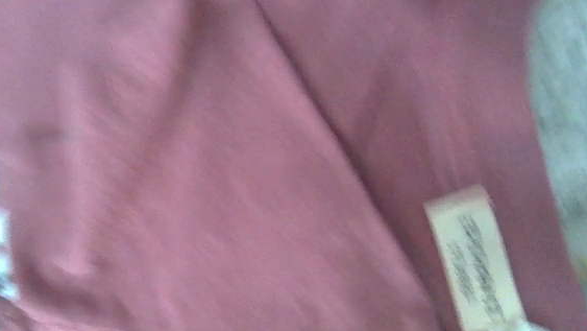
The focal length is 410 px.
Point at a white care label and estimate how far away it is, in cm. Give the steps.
Location: (477, 261)
Edge pixels: (452, 299), (511, 271)
Size in pixels = sqrt((511 - 452)^2 + (299 - 271)^2) = 65 px
True size ≈ 1.8 cm
Depth = focal length * true size / size in pixels = 410 * 1.8 / 65 = 11.4 cm
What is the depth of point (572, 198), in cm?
10.9
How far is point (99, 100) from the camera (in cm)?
17.5
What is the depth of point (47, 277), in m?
0.200
